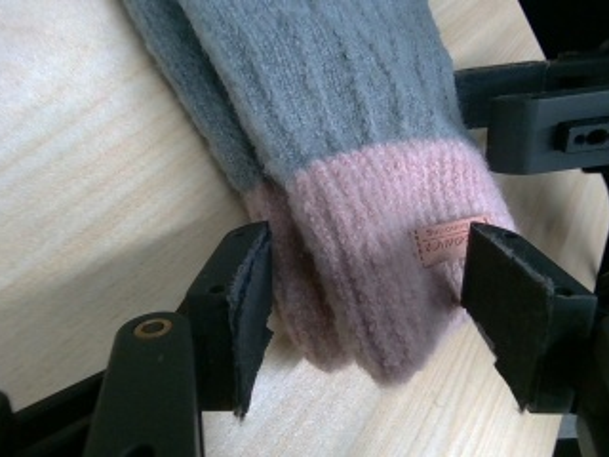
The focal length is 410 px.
### Checking: how far is the grey glove at (x=311, y=94) from my camera right now in cm? Round it. Tell me briefly.
The grey glove at (x=311, y=94) sits 11 cm from the camera.

### Looking at this photo, what's the depth of the point at (x=183, y=414) in cm? Round it. Use a full sentence.
In camera coordinates, the point at (x=183, y=414) has a depth of 5 cm.

### The point at (x=65, y=315) vs the point at (x=594, y=416), which is nearer the lens? Use a full sentence.
Between the point at (x=65, y=315) and the point at (x=594, y=416), the one more in the foreground is the point at (x=594, y=416).

### Relative to the camera, is the point at (x=568, y=145) nearer than the point at (x=518, y=393)? Reply YES or NO.
NO.

### Quick one: depth of the point at (x=210, y=56) in cm? Round it. Tell me briefly.
The camera depth at the point at (x=210, y=56) is 10 cm.

### What distance is there between the point at (x=229, y=421) and the grey glove at (x=311, y=94) in cm? Round it. Use a full sentence.
The 3D distance between the point at (x=229, y=421) and the grey glove at (x=311, y=94) comes to 9 cm.

